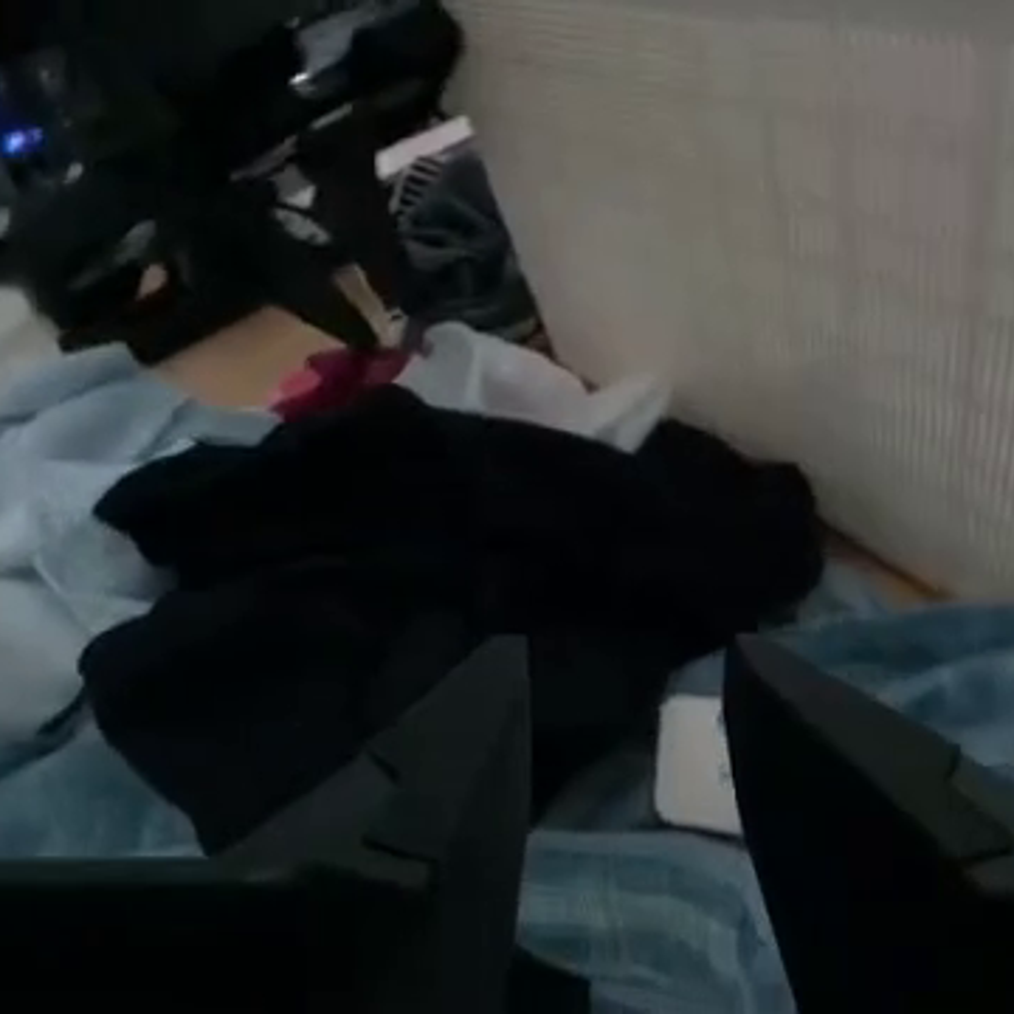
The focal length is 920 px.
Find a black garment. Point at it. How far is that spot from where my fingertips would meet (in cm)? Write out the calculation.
Where the fingertips would meet: at (630, 667), depth ≈ 10.9 cm
Black garment: at (415, 530), depth ≈ 24.1 cm
Forward = object depth − fingertip depth = 24.1 − 10.9 = 13.2 cm
Right of the fingertips ≈ -4.4 cm
Down from the fingertips ≈ -1.3 cm
Total distance = √(forward² + right² + down²) = √(13.2² + (-4.4)² + (-1.3)²) = 14.0 cm
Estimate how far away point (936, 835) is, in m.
0.060
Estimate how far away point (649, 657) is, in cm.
23.7
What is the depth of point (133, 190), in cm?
32.0
